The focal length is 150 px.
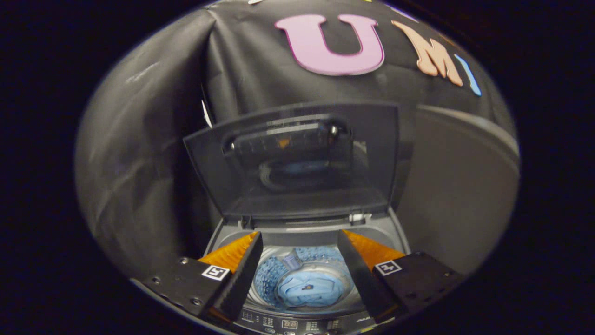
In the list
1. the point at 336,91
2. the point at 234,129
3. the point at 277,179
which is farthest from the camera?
the point at 336,91

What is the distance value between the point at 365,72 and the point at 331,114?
0.291 metres

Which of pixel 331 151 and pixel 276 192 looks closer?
pixel 331 151

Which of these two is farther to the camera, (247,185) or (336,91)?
(336,91)

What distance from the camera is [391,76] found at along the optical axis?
11.58 inches

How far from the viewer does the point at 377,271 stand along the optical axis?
0.063 meters

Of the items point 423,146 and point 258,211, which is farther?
point 423,146

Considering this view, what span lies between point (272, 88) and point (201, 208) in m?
0.436

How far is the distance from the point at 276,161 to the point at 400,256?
0.219m

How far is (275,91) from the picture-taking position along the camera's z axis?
0.380 metres

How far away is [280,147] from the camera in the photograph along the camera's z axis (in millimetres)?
226

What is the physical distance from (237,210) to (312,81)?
426 mm

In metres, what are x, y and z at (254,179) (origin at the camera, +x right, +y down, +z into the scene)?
(-0.085, 0.012, 0.265)

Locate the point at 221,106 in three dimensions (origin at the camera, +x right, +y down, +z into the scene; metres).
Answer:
(-0.253, -0.243, 0.389)

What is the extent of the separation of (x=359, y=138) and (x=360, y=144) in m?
0.011

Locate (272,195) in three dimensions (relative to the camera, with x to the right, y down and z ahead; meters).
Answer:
(-0.056, 0.048, 0.284)

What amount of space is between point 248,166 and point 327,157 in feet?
0.438

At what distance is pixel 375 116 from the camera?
188 mm

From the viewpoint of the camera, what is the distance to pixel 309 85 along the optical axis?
36.0 centimetres

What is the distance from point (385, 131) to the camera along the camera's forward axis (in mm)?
200

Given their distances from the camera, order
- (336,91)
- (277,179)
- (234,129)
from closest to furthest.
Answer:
(234,129) → (277,179) → (336,91)

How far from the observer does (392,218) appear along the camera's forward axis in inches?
10.53

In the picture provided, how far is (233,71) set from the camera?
33.2 centimetres
